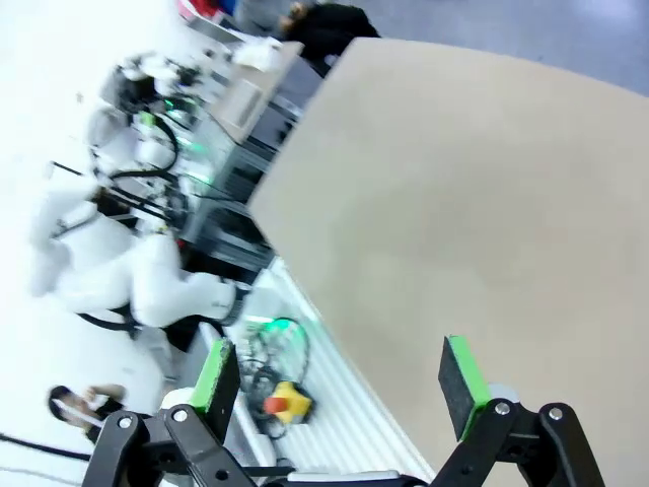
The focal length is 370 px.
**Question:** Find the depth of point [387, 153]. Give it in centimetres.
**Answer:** 68.3 cm

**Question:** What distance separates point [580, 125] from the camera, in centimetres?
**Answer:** 40.4 cm

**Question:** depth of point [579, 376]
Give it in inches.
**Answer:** 12.8 in

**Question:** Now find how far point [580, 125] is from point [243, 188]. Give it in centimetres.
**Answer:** 185.1 cm

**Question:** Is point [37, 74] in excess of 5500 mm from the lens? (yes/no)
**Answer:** no

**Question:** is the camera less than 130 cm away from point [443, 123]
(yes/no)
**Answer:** yes

